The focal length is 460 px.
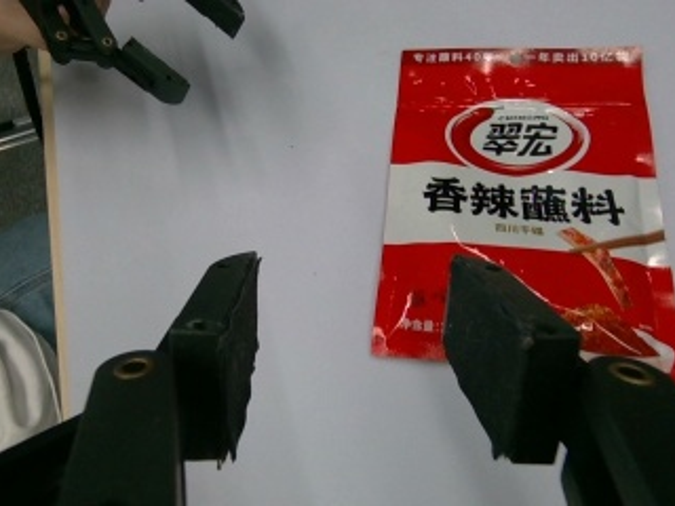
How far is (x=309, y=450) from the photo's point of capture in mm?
242

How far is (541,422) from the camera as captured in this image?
2.93 inches

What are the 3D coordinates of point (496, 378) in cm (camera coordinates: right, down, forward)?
(2.7, 2.1, 8.0)

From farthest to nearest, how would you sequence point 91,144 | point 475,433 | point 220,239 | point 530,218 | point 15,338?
point 15,338
point 91,144
point 220,239
point 530,218
point 475,433

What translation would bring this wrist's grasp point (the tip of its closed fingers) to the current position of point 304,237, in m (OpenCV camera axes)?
(-0.023, -0.017, 0.180)

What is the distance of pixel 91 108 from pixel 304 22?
0.184 m

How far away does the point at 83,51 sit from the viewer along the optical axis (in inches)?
9.61

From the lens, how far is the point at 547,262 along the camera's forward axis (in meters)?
0.258

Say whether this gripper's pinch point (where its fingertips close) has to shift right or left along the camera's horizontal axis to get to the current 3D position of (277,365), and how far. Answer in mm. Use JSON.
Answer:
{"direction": "left", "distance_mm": 36}

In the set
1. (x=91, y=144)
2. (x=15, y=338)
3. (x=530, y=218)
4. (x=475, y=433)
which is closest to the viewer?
(x=475, y=433)

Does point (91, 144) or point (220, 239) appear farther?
point (91, 144)

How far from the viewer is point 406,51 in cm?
34.6

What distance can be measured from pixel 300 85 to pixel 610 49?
21.7 centimetres

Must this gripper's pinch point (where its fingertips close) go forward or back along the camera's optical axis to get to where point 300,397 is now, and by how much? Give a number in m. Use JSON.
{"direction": "forward", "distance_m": 0.140}

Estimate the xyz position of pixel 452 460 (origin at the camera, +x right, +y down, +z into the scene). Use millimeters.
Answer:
(58, 105, 236)

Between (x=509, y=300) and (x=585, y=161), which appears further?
(x=585, y=161)

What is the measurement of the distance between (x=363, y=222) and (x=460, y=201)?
0.060 m

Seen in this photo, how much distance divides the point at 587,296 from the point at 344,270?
5.17 inches

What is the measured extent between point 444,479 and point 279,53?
1.033 ft

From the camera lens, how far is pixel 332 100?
13.23 inches

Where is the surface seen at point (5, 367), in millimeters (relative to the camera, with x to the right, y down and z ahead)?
(-269, 93, 353)

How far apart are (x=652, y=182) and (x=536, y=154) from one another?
66mm

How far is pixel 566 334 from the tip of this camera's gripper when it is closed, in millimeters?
53

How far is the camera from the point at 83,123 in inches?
13.57

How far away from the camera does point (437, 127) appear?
31.5 cm

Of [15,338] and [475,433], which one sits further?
[15,338]

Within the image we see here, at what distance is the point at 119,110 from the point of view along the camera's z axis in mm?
347
